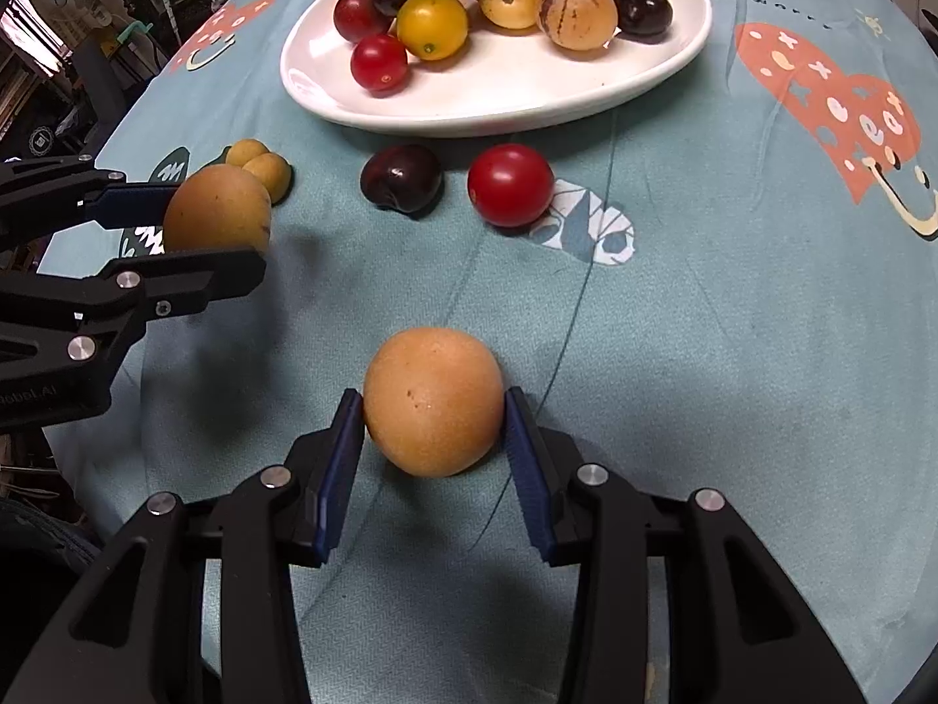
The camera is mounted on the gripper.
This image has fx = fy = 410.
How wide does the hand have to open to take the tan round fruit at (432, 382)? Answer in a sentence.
It's about 39 millimetres across.
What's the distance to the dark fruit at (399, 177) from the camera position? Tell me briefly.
151 millimetres.
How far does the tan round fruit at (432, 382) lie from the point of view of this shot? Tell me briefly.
Roughly 105 millimetres from the viewpoint.
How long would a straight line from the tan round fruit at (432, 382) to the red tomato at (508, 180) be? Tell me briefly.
Roughly 72 millimetres in a straight line.
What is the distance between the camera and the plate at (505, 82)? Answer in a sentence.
That's 174 millimetres.
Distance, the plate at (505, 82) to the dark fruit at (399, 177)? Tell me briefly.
Just about 78 millimetres.
